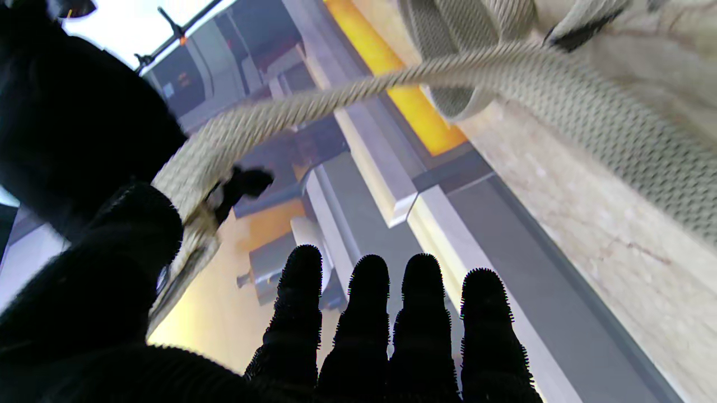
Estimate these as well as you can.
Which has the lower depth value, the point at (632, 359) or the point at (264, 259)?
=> the point at (632, 359)
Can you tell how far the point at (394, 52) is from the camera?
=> about 64.0 cm
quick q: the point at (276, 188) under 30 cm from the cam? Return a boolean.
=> false
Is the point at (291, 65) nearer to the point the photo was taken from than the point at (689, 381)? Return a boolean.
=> false
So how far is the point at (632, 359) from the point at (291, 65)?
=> about 79.2 cm
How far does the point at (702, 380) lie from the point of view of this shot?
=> about 24.8 cm
